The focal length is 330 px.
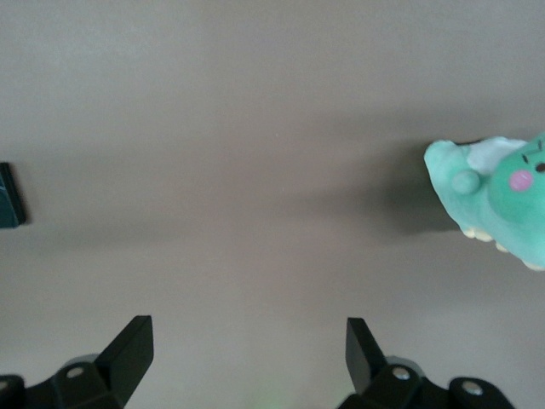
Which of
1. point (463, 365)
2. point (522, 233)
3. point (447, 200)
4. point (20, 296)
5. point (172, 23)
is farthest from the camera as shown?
point (463, 365)

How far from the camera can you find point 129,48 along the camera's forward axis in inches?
14.09

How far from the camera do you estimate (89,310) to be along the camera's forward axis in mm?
490

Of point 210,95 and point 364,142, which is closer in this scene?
point 210,95

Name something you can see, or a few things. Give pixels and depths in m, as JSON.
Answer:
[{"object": "green plush dinosaur", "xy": [498, 198], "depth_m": 0.296}]

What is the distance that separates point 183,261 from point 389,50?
1.219ft

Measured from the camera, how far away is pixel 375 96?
385 millimetres

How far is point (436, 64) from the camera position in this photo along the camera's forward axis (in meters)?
0.37

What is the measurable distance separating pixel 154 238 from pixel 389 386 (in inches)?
15.78

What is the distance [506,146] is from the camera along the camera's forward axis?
1.084ft

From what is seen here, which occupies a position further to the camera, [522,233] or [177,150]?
[177,150]

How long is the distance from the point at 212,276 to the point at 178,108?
234 mm

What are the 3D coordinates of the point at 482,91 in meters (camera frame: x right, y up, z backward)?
(0.245, 0.135, -0.385)

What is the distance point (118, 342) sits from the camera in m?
0.12

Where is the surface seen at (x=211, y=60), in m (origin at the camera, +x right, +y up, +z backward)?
(-0.070, 0.161, -0.365)

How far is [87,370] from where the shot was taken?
0.11 m

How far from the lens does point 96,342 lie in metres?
0.51

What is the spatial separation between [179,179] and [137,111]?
0.305 feet
